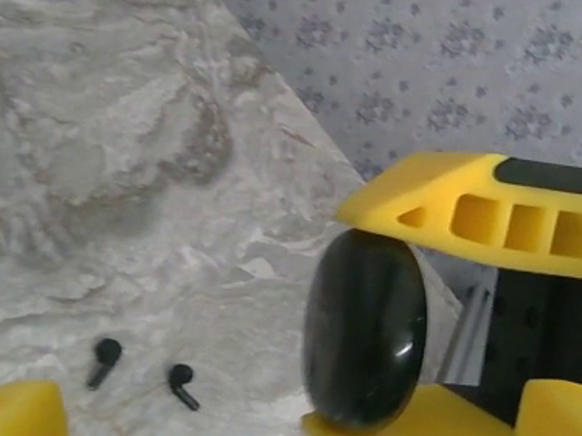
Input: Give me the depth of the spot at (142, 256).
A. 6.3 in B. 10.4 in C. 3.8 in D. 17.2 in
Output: D
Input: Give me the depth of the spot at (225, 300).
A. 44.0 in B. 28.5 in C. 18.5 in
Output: C
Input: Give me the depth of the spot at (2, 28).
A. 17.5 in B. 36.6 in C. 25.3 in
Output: A
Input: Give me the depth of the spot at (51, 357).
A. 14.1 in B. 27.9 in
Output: A
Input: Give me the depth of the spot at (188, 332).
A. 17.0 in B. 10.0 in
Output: A
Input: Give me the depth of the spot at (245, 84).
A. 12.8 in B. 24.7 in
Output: B
